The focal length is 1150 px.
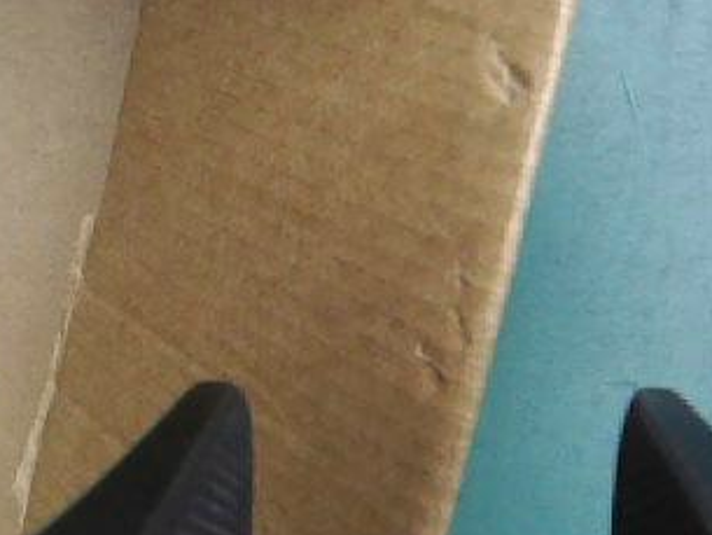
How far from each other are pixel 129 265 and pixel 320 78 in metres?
0.07

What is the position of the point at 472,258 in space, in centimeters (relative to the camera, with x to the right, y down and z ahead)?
(1.6, -0.1, 15.5)

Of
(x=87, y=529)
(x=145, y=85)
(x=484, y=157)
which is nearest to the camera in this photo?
(x=87, y=529)

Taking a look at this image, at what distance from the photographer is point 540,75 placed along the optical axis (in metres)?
0.15

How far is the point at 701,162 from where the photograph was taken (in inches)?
10.10

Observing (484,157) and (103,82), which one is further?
(103,82)

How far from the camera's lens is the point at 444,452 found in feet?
0.52

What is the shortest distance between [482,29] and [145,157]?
10.6 cm

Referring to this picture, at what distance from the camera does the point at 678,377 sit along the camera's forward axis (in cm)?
26.4

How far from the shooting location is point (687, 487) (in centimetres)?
9.7

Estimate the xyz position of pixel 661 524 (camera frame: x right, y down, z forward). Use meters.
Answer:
(0.027, 0.022, 0.102)

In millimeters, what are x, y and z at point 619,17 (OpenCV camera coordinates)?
(59, -56, 253)

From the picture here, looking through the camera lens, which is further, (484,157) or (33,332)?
(33,332)

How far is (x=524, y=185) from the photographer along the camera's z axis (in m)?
0.15

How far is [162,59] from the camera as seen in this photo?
0.24 meters

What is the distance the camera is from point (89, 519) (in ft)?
0.30

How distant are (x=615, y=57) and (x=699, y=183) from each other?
1.36 inches

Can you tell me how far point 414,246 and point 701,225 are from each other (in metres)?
0.12

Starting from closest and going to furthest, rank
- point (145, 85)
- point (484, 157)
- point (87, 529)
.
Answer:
point (87, 529)
point (484, 157)
point (145, 85)

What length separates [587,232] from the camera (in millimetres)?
260

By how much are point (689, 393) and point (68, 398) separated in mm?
139

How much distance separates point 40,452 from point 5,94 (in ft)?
0.26

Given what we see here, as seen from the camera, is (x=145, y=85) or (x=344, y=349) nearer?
(x=344, y=349)
